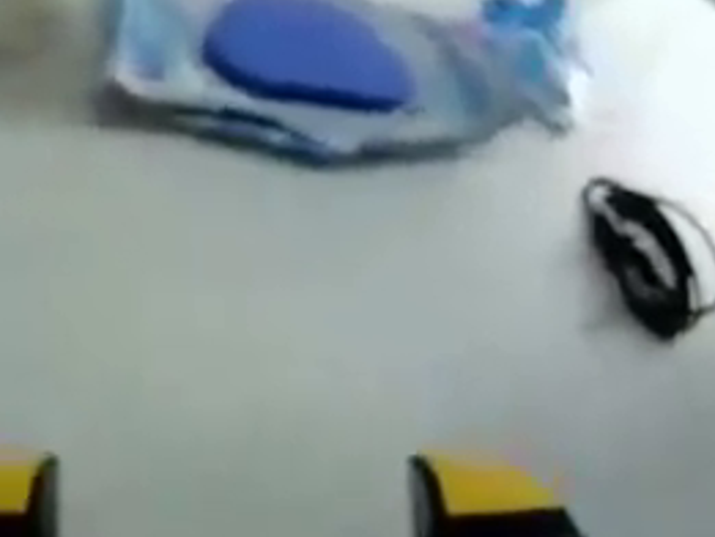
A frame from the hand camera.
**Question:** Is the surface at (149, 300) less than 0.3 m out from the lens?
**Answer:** yes

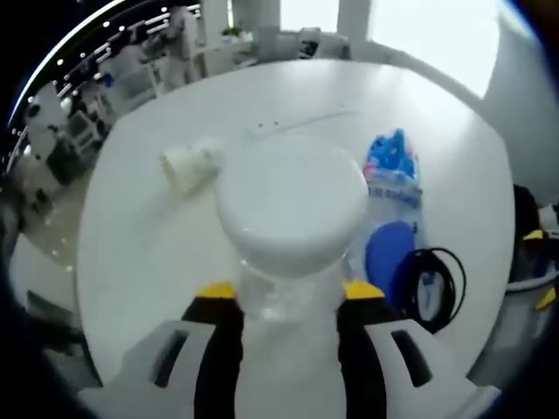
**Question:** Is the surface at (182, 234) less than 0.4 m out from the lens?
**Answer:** yes

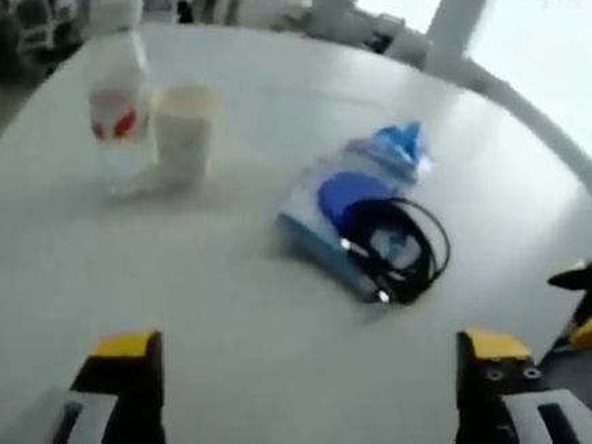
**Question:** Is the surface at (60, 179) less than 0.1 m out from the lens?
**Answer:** no

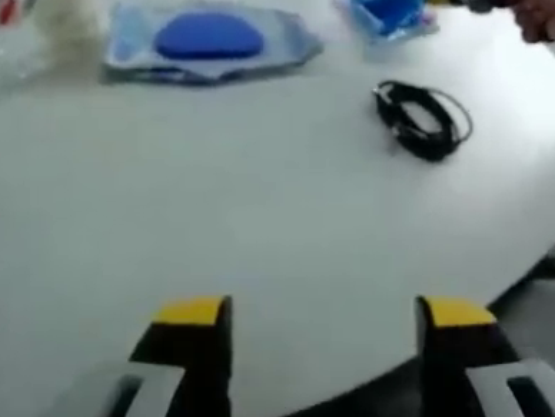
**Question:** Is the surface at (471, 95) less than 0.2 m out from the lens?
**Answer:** no

